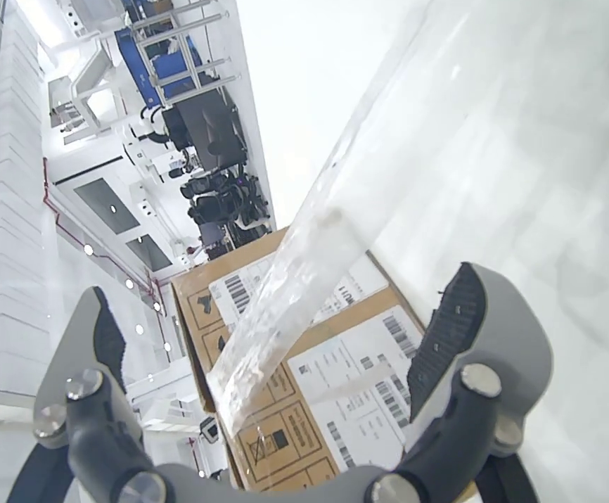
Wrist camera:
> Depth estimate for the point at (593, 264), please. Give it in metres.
~0.113 m
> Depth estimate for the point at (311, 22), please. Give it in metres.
~0.215 m
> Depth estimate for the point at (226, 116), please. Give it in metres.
~3.493 m
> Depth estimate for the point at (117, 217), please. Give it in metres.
~6.100 m
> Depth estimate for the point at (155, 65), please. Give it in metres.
~2.912 m
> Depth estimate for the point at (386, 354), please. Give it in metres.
~0.229 m
